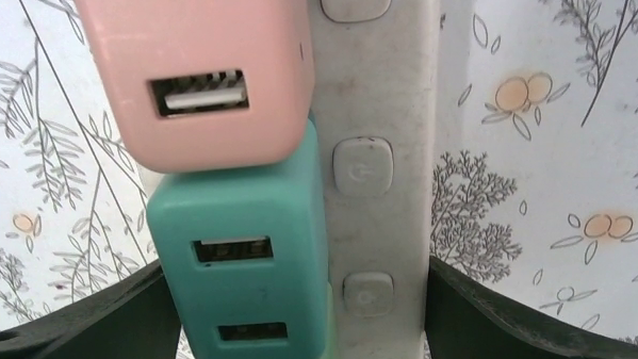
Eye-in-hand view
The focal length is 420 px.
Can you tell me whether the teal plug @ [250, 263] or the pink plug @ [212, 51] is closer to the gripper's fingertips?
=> teal plug
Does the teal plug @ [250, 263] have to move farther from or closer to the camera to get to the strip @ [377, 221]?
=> farther
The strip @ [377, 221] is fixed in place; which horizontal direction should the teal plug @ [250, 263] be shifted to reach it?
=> right
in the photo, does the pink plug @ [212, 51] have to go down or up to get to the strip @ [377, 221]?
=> down
